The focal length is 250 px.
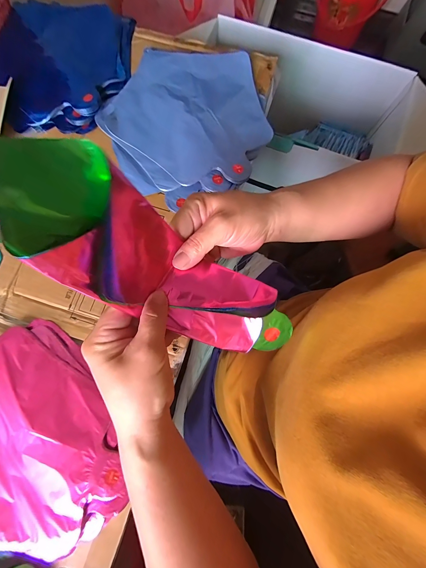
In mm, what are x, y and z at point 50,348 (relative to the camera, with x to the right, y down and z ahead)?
(-202, 80, 289)

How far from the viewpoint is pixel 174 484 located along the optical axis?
0.595 feet

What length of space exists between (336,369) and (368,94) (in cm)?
72.5

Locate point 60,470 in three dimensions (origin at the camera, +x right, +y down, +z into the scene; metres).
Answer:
(-0.167, 0.203, 0.250)

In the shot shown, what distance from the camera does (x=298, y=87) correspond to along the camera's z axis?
2.181 ft

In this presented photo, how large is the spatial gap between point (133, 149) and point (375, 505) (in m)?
0.444

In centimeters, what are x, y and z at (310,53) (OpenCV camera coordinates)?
(20.7, -50.0, 57.2)

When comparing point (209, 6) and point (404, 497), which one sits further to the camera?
point (209, 6)

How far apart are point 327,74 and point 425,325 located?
68.6cm

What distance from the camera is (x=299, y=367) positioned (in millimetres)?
218

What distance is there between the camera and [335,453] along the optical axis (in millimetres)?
165

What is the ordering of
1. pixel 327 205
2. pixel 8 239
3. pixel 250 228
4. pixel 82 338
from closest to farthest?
pixel 8 239 → pixel 250 228 → pixel 327 205 → pixel 82 338

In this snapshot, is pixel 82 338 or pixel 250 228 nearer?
pixel 250 228

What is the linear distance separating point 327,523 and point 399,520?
43mm

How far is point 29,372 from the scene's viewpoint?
27.4cm

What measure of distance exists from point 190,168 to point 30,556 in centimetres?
49.3

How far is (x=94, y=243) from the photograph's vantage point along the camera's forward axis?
159mm

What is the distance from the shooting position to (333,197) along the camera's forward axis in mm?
265

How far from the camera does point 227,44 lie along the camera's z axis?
23.51 inches

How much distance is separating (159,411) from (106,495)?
16.1cm

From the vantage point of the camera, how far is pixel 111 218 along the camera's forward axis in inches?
6.52

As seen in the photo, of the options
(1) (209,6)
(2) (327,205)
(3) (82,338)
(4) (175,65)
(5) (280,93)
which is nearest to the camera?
(2) (327,205)

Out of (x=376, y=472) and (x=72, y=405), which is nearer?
(x=376, y=472)
